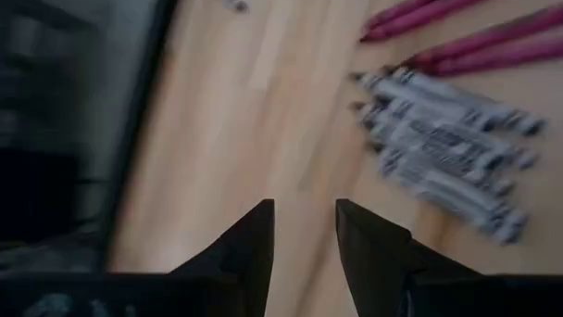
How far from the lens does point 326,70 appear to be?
0.734ft

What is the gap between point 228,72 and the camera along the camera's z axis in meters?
0.278

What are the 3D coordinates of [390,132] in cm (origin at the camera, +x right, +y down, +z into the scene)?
(6.9, -1.7, 19.0)

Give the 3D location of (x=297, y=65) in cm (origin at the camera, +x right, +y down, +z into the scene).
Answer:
(1.3, -7.3, 23.8)

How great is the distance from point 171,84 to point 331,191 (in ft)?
0.699

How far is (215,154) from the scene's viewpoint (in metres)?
0.274

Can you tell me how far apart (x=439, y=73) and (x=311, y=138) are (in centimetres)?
9.2

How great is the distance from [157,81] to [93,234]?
189 millimetres

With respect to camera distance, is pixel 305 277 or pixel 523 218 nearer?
pixel 523 218

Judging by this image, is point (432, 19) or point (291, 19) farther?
point (291, 19)

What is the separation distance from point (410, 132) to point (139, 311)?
180 millimetres

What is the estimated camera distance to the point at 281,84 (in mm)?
244

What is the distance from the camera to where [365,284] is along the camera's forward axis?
3.12 inches

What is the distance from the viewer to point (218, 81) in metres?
0.283

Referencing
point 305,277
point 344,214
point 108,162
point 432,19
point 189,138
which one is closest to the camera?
point 344,214

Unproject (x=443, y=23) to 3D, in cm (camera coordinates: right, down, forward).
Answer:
(10.0, -8.3, 18.4)

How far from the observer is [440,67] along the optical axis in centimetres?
17.9

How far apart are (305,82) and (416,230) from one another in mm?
131

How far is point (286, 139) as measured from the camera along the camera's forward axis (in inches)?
9.27

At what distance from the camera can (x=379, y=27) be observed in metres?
0.200

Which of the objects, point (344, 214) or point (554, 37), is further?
point (554, 37)

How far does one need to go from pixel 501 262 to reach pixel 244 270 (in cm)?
16.0

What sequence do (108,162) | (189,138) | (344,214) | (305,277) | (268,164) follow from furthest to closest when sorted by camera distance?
1. (108,162)
2. (189,138)
3. (268,164)
4. (305,277)
5. (344,214)
